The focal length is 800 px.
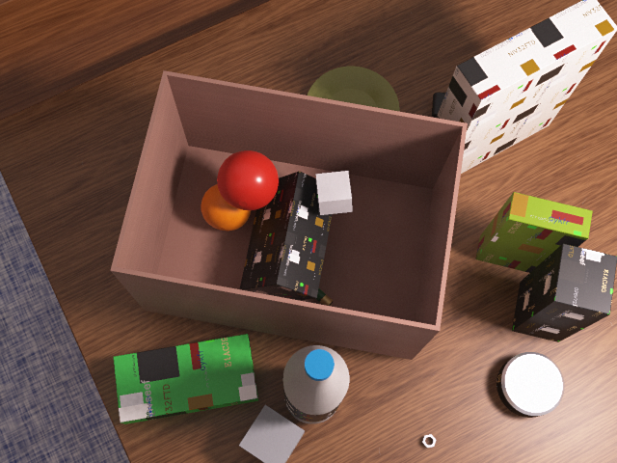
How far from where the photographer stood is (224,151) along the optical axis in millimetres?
1195

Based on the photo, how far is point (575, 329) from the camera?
1.04m

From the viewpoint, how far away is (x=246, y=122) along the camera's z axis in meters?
1.08

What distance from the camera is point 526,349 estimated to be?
1.12 m

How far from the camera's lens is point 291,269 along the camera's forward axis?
103.9cm

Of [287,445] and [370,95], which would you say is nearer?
[287,445]

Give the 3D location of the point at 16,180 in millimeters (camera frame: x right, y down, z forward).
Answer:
(-429, -74, 1179)

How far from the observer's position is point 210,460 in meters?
1.07

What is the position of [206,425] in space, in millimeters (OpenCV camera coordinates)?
(-137, 262, 1079)

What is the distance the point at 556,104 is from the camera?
1.13 meters

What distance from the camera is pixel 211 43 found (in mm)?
1254

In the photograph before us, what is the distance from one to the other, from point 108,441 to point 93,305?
80.9 centimetres

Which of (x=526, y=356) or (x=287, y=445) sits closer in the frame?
(x=287, y=445)

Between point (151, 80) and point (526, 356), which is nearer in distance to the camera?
point (526, 356)

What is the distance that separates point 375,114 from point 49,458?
49.13 inches

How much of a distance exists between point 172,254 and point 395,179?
0.34 metres

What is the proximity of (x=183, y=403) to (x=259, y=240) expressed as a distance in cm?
23.8
